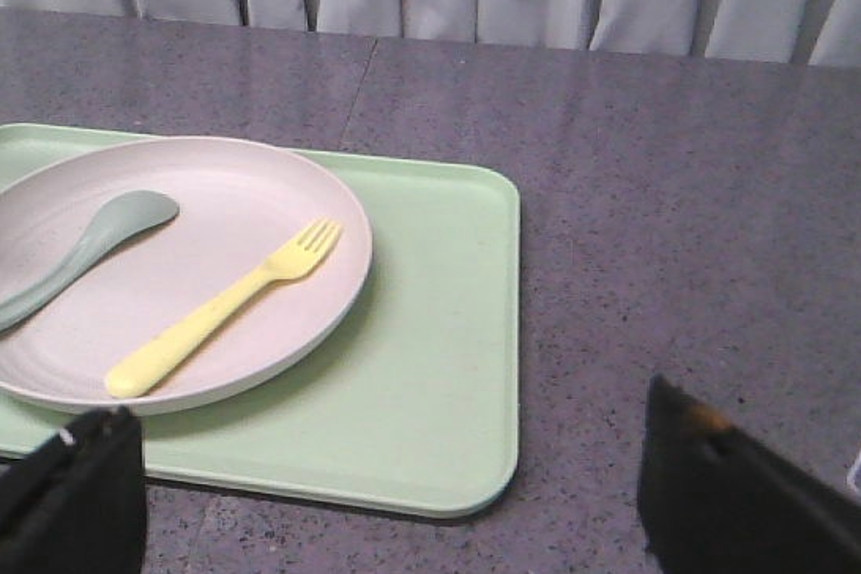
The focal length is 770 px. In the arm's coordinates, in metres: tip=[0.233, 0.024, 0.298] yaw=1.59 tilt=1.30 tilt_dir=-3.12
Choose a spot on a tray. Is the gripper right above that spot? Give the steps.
Tray: pixel (396, 418)
Going straight down, the gripper lands: below the image
Offset right in the image ~ 0.003 m
Offset up in the image ~ 0.168 m
Image right, in the arm's axes = (cos(yaw), sin(yaw)) = (cos(1.59), sin(1.59)) = (-0.019, 1.000)
Image up, in the arm's axes = (-sin(yaw), cos(yaw)) = (-1.000, -0.019)
Move = offset right * image right + offset up * image up = 0.003 * (-0.019, 1.000) + 0.168 * (-1.000, -0.019) = (-0.168, 0.000) m
New position = tip + move = (0.233, 0.024) + (-0.168, 0.000) = (0.065, 0.024) m
Distance to move = sqrt((-0.168)**2 + 0.000**2) = 0.168 m
Lined up (within 0.02 m)? 0.168 >= 0.02, so no
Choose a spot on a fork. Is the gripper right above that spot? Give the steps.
Fork: pixel (294, 260)
Going straight down, the gripper lands: below the image
Offset right in the image ~ -0.052 m
Offset up in the image ~ 0.277 m
Image right, in the arm's axes = (cos(yaw), sin(yaw)) = (cos(1.59), sin(1.59)) = (-0.019, 1.000)
Image up, in the arm's axes = (-sin(yaw), cos(yaw)) = (-1.000, -0.019)
Move = offset right * image right + offset up * image up = -0.052 * (-0.019, 1.000) + 0.277 * (-1.000, -0.019) = (-0.276, -0.057) m
New position = tip + move = (0.233, 0.024) + (-0.276, -0.057) = (-0.043, -0.033) m
Distance to move = sqrt((-0.276)**2 + (-0.057)**2) = 0.282 m
Lined up (within 0.02 m)? 0.282 >= 0.02, so no
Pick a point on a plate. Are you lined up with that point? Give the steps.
Plate: pixel (245, 194)
Going straight down, the gripper lands: below the image
Offset right in the image ~ -0.087 m
Offset up in the image ~ 0.341 m
Image right, in the arm's axes = (cos(yaw), sin(yaw)) = (cos(1.59), sin(1.59)) = (-0.019, 1.000)
Image up, in the arm's axes = (-sin(yaw), cos(yaw)) = (-1.000, -0.019)
Move = offset right * image right + offset up * image up = -0.087 * (-0.019, 1.000) + 0.341 * (-1.000, -0.019) = (-0.339, -0.093) m
New position = tip + move = (0.233, 0.024) + (-0.339, -0.093) = (-0.106, -0.069) m
Distance to move = sqrt((-0.339)**2 + (-0.093)**2) = 0.352 m
Lined up (within 0.02 m)? 0.352 >= 0.02, so no
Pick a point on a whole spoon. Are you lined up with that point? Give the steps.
Whole spoon: pixel (130, 213)
Going straight down, the gripper lands: below the image
Offset right in the image ~ -0.148 m
Offset up in the image ~ 0.305 m
Image right, in the arm's axes = (cos(yaw), sin(yaw)) = (cos(1.59), sin(1.59)) = (-0.019, 1.000)
Image up, in the arm's axes = (-sin(yaw), cos(yaw)) = (-1.000, -0.019)
Move = offset right * image right + offset up * image up = -0.148 * (-0.019, 1.000) + 0.305 * (-1.000, -0.019) = (-0.302, -0.154) m
New position = tip + move = (0.233, 0.024) + (-0.302, -0.154) = (-0.069, -0.130) m
Distance to move = sqrt((-0.302)**2 + (-0.154)**2) = 0.339 m
Lined up (within 0.02 m)? 0.339 >= 0.02, so no
